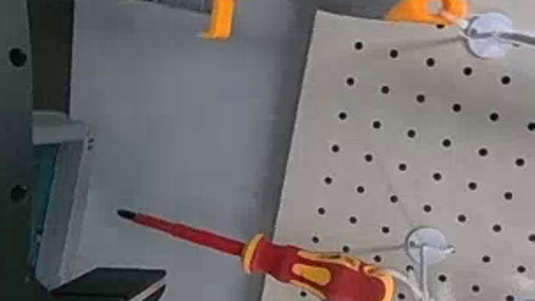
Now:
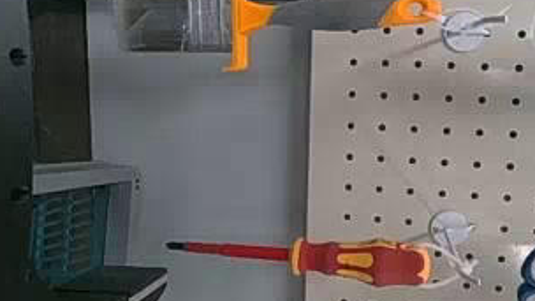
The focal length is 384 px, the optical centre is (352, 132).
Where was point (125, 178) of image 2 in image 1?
[77, 138]
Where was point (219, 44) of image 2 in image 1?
[198, 3]
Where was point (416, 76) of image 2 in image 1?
[425, 75]
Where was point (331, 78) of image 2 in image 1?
[331, 58]
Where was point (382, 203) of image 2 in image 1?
[361, 205]
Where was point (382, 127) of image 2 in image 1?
[377, 124]
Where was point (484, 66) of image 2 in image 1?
[506, 79]
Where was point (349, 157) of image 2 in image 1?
[334, 149]
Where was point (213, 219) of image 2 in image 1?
[185, 180]
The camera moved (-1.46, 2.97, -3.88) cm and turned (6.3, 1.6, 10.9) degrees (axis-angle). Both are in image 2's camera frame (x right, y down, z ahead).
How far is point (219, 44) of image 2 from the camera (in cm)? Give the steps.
Match in image 1: (198, 3)
Lens distortion: small
Corrected for the turn = (198, 3) rotated by (-6.3, -1.6, -10.9) degrees = (172, 79)
Disparity in x = 172 - 219 = -47 px
Pixels from centre = 172 - 352 = -180 px
Depth = (focal length · move right - pixels from centre · move ahead) / disparity = (384 · (-1.46) - (-180) · (-3.88)) / (-47) = (-560.64 - 698.4) / (-47) = -1259.04 / (-47) = 26.8 cm
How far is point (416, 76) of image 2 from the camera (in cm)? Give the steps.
Match in image 1: (425, 75)
Lens distortion: small
Corrected for the turn = (425, 75) rotated by (-6.3, -1.6, -10.9) degrees = (405, 106)
Disparity in y = 106 - 76 = 30 px
Pixels from centre = 106 - 132 = -26 px
Depth = (focal length · move down - pixels from centre · move ahead) / disparity = (384 · 2.97 - (-26) · (-3.88)) / 30 = (1140.48 - 100.88) / 30 = 1039.6 / 30 = 34.7 cm
